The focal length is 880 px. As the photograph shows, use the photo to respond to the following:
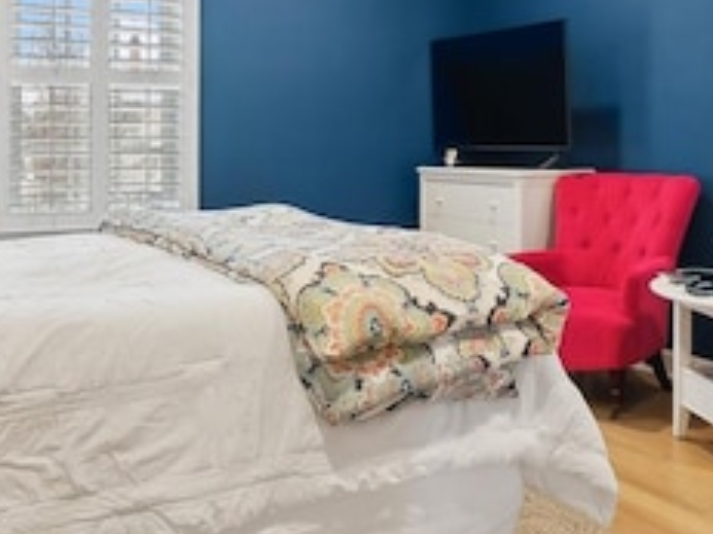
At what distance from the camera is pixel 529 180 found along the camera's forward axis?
15.1ft

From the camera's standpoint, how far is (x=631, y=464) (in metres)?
3.40

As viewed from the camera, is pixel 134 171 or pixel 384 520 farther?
pixel 134 171

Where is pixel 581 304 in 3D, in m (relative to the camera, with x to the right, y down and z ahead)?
(0.98, 0.14, 3.95)

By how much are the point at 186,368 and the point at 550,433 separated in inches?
39.6

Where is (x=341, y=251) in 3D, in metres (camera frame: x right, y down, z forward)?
(-0.04, -0.05, 2.28)

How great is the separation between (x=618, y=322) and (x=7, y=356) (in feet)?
8.90

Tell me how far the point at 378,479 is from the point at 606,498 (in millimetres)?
685

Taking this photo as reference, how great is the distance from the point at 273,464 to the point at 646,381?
300 centimetres

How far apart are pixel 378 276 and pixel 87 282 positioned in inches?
31.8

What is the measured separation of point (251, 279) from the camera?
2.22m

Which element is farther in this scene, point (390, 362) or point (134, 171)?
point (134, 171)

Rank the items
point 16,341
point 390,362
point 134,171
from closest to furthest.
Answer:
point 16,341
point 390,362
point 134,171

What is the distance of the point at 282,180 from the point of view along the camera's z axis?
5078 millimetres

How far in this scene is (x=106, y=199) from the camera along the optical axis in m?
4.58

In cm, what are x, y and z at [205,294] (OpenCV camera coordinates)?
(-35, 6, 206)

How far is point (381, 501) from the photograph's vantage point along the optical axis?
222 centimetres

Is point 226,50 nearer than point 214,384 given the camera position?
No

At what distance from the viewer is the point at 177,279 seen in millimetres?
2307

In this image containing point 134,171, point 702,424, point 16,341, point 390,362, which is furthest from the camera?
point 134,171

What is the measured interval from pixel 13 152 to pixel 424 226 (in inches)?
95.0

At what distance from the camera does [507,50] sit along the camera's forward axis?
4771mm

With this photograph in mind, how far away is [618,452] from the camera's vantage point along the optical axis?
354cm
